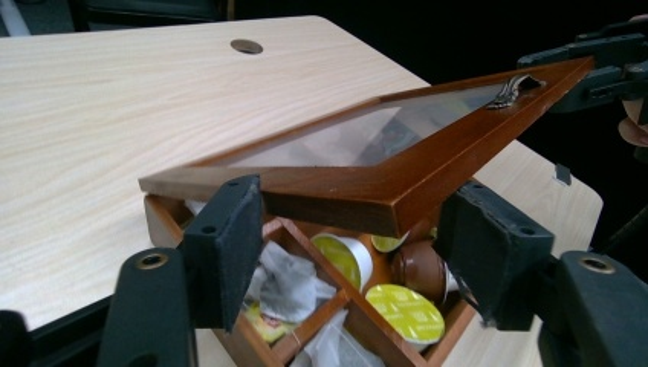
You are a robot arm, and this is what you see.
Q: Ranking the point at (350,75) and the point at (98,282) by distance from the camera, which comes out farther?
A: point at (350,75)
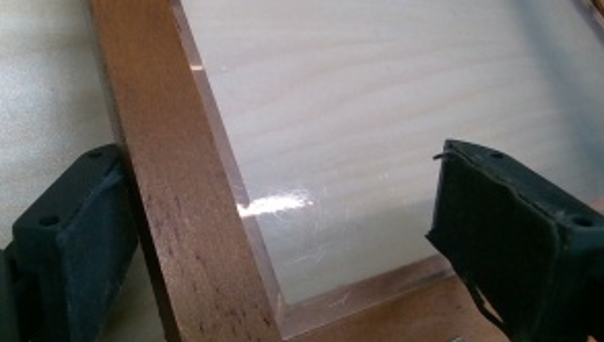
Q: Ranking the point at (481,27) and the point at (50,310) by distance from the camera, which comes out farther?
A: point at (481,27)
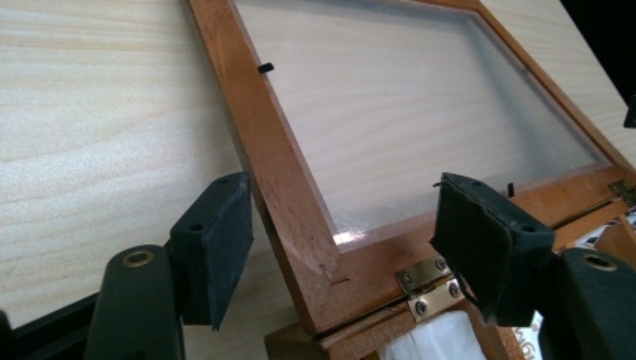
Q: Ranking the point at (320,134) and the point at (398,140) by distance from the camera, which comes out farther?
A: point at (398,140)
